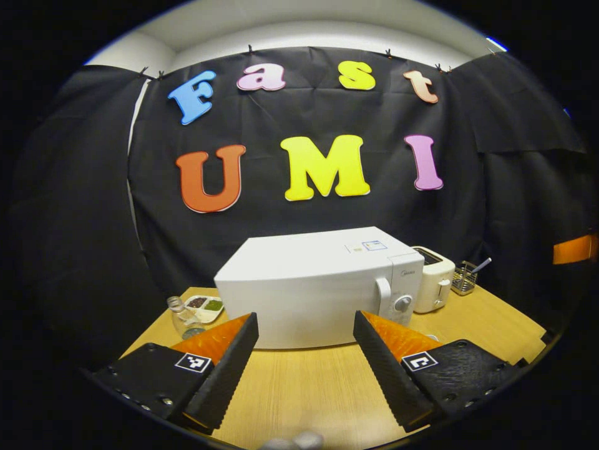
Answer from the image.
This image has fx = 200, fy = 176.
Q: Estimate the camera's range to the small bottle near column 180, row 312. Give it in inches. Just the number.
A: 11.0
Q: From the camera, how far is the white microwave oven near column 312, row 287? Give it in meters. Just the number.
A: 0.318
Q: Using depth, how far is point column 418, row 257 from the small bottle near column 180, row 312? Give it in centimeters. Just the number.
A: 45.7
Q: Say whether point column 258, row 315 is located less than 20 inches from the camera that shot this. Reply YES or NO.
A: YES
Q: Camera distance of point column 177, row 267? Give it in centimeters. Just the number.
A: 76.6
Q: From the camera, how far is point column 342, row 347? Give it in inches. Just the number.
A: 14.5
